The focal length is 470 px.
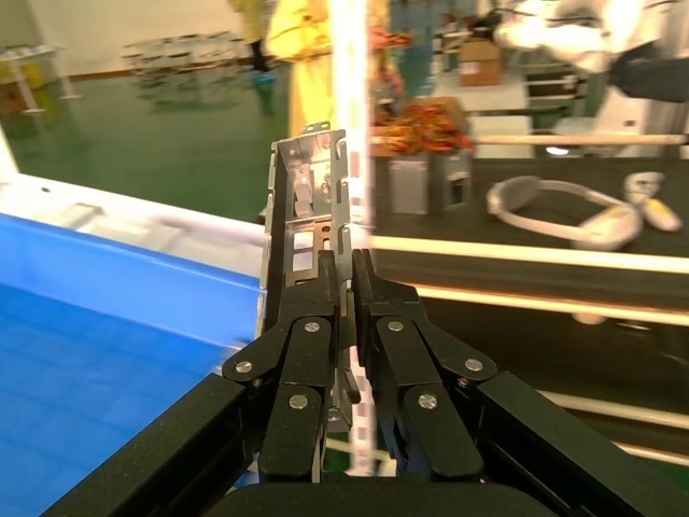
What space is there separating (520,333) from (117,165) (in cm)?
344.0

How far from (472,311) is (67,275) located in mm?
1279

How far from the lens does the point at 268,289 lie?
0.565ft

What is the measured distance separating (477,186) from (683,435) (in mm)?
738

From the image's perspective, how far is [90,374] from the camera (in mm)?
338

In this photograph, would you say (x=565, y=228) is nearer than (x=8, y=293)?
No

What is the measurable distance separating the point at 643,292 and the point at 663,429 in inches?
15.55

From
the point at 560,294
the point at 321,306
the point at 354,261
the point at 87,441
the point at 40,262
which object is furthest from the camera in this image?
the point at 560,294

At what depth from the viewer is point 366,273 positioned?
15.2 cm

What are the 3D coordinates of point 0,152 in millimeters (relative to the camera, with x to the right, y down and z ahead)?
(-428, -132, 556)

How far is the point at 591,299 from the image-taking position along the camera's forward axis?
3.081 feet

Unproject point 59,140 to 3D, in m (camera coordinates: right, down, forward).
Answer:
(-2.542, -1.054, 4.025)

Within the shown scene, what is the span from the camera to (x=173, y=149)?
4017mm

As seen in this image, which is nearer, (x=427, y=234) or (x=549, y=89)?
(x=427, y=234)

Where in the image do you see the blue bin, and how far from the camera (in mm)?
(23, 345), 351 mm

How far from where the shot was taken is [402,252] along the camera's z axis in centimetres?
104.6

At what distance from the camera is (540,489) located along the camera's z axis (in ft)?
0.296

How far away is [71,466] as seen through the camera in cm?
27.9
